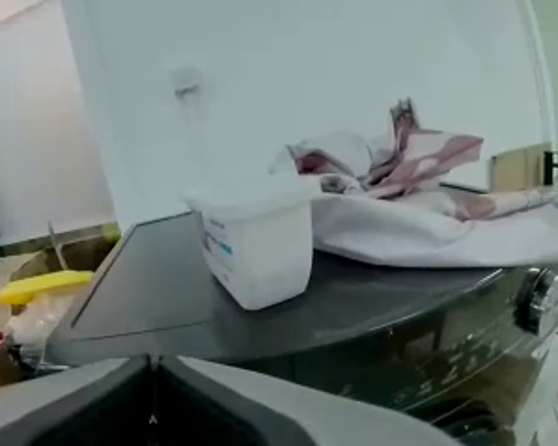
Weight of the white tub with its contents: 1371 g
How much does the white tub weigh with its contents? 1371 g
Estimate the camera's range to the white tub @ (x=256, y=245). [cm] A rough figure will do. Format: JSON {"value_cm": 19}
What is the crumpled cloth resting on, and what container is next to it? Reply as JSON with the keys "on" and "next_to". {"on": "dark appliance top", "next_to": "white tub"}
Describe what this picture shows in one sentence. A white plastic tub and a crumpled white and reddish-pink cloth sit on top of a dark appliance with a control panel, in front of a pale wall or panel.
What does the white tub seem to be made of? Plastic
